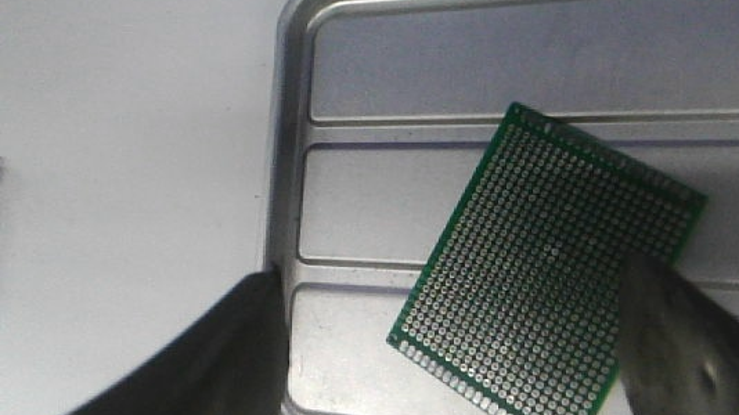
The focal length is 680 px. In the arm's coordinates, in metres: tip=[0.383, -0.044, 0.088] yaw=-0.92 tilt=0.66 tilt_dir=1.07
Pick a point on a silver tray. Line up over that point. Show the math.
Silver tray: pixel (724, 58)
Where the gripper would land: (541, 305)
Offset right in the image ≈ 0.055 m
Offset up in the image ≈ 0.065 m
Image right, in the arm's axes = (cos(yaw), sin(yaw)) = (cos(-0.92), sin(-0.92)) = (0.606, -0.796)
Image up, in the arm's axes = (-sin(yaw), cos(yaw)) = (0.796, 0.606)
Move = offset right · image right + offset up · image up = 0.055 · (0.606, -0.796) + 0.065 · (0.796, 0.606) = (0.085, -0.004) m
New position = tip + move = (0.383, -0.044) + (0.085, -0.004) = (0.468, -0.048) m
Distance to move = √(0.085² + (-0.004)²) = 0.085 m
Lined up to begin with (within 0.02 m)? 0.085 ≥ 0.02, so no
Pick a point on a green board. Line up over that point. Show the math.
Green board: pixel (508, 314)
Where the gripper would land: (541, 305)
Offset right in the image ≈ -0.009 m
Offset up in the image ≈ -0.002 m
Image right, in the arm's axes = (cos(yaw), sin(yaw)) = (cos(-0.92), sin(-0.92)) = (0.606, -0.796)
Image up, in the arm's axes = (-sin(yaw), cos(yaw)) = (0.796, 0.606)
Move = offset right · image right + offset up · image up = -0.009 · (0.606, -0.796) + (-0.002) · (0.796, 0.606) = (-0.007, 0.006) m
New position = tip + move = (0.383, -0.044) + (-0.007, 0.006) = (0.376, -0.038) m
Distance to move = √((-0.007)² + 0.006²) = 0.009 m
Lined up to begin with (within 0.02 m)? 0.009 < 0.02, so yes
